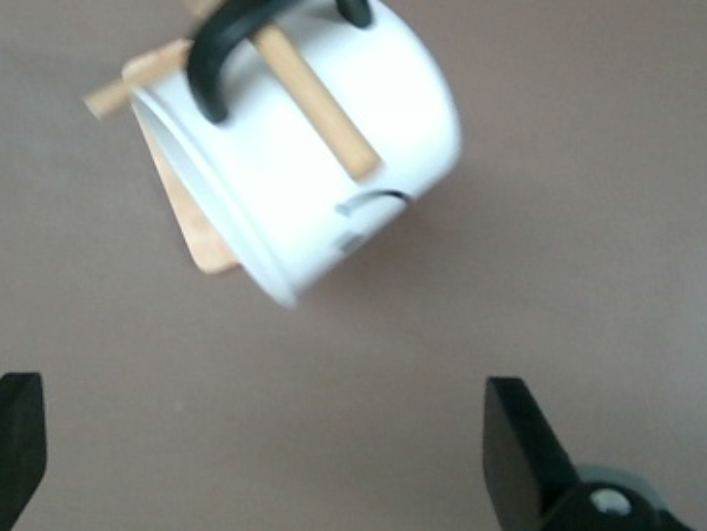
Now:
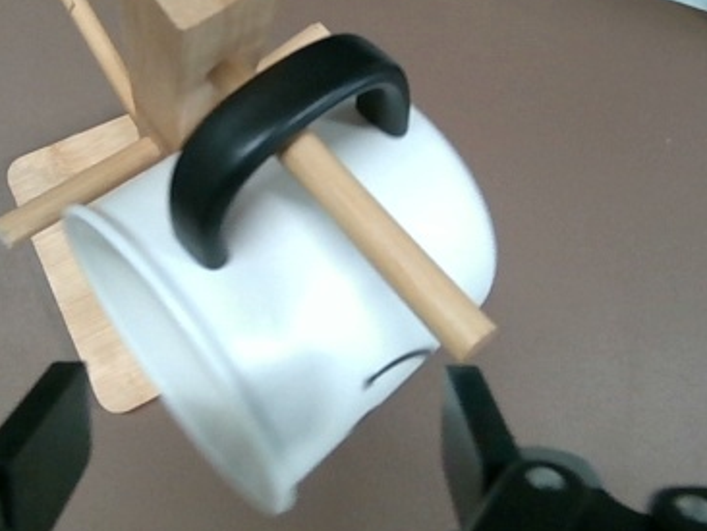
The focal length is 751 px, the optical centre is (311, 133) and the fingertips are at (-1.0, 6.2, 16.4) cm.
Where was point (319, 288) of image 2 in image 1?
[294, 140]
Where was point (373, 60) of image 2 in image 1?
out of view
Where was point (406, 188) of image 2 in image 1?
[364, 67]
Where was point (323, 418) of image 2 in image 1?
[309, 237]
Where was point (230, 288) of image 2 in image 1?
[232, 141]
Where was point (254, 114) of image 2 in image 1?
[232, 13]
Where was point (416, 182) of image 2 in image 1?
[377, 64]
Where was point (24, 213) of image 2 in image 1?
[107, 93]
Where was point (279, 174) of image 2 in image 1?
[259, 57]
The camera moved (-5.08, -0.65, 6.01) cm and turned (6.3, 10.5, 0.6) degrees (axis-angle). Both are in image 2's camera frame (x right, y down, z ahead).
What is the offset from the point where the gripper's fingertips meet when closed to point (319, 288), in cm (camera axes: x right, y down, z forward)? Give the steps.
In image 1: (294, 140)
Lens distortion: small
Without the rotation = (294, 140) rotated by (-6.3, -10.5, -0.6) degrees = (154, 225)
Parallax in x = 154 - 319 = -165 px
Pixels from centre = 154 - 311 = -157 px
Depth = (focal length × move right - pixels from centre × move ahead) / parallax = (751 × (-5.08) - (-157) × 6.01) / (-165) = (-3815.08 - (-943.57)) / (-165) = -2871.51 / (-165) = 17.4 cm
Right of the camera = (x - centre x) × depth / focal length = (319 - 311) × 17.4 / 751 = 0.2 cm
Down from the camera = (y - centre y) × depth / focal length = (288 - 133) × 17.4 / 751 = 3.6 cm
From the fingertips = (right, down, depth) - fingertips = (0.2, 3.6, 17.4) - (-1.0, 6.2, 16.4) = (1.2, -2.6, 1.0) cm
Would the fingertips close on that exact spot? no
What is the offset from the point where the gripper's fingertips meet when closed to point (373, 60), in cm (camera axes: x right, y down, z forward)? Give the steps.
In image 1: out of view, so can't triangulate
Estimated depth ≈ 15.5 cm
Right of the camera = (x - centre x) × depth / focal length = (373 - 311) × 15.5 / 751 = 1.3 cm
Down from the camera = (y - centre y) × depth / focal length = (60 - 133) × 15.5 / 751 = -1.5 cm
From the fingertips = (right, down, depth) - fingertips = (1.3, -1.5, 15.5) - (-1.0, 6.2, 16.4) = (2.3, -7.7, -0.9) cm
Would the fingertips close on that exact spot? no
